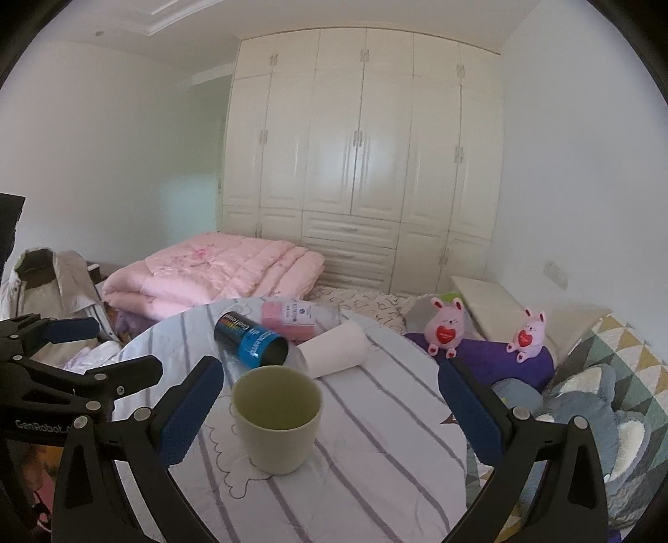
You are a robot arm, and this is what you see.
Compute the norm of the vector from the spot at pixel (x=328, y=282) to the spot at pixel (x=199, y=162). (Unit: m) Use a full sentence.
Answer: The vector from the spot at pixel (x=328, y=282) to the spot at pixel (x=199, y=162) has a length of 2.15 metres.
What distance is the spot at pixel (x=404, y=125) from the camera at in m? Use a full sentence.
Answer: The distance between the lens and the spot at pixel (x=404, y=125) is 1.61 metres.
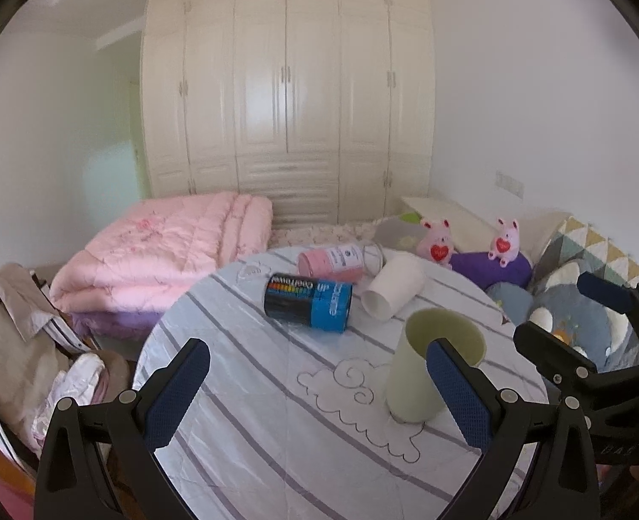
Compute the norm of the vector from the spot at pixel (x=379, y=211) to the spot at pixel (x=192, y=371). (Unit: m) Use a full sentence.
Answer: The vector from the spot at pixel (x=379, y=211) to the spot at pixel (x=192, y=371) has a length of 2.16 metres.
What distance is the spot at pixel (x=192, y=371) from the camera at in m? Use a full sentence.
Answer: The distance between the lens and the spot at pixel (x=192, y=371) is 0.09 metres.
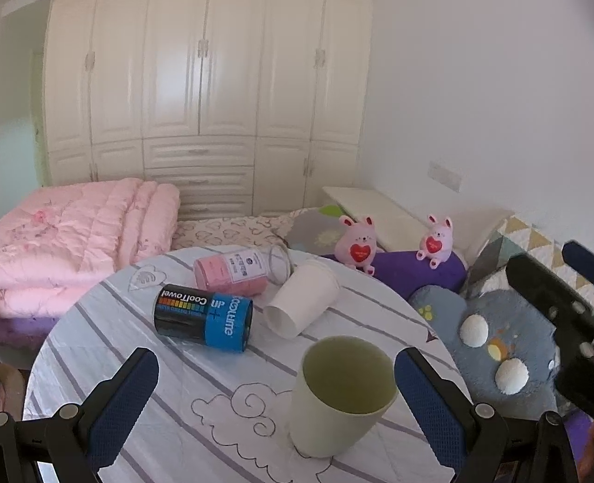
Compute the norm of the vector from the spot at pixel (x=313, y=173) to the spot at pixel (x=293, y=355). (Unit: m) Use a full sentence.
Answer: The vector from the spot at pixel (x=313, y=173) to the spot at pixel (x=293, y=355) has a length of 1.91 metres.
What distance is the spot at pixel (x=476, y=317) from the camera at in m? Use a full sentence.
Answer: The distance between the lens and the spot at pixel (x=476, y=317) is 0.66 metres.
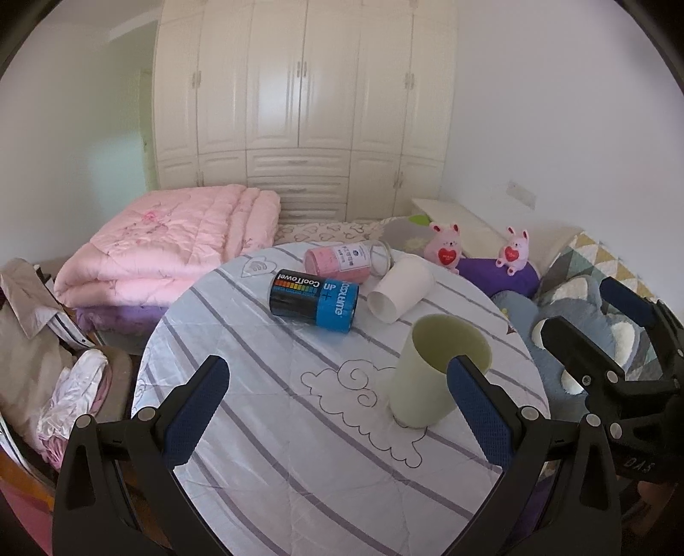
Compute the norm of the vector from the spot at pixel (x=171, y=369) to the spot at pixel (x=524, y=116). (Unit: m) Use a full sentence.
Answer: The vector from the spot at pixel (x=171, y=369) to the spot at pixel (x=524, y=116) has a length of 1.72 metres.
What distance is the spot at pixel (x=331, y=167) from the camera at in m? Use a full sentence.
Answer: The distance between the lens and the spot at pixel (x=331, y=167) is 1.85 metres.
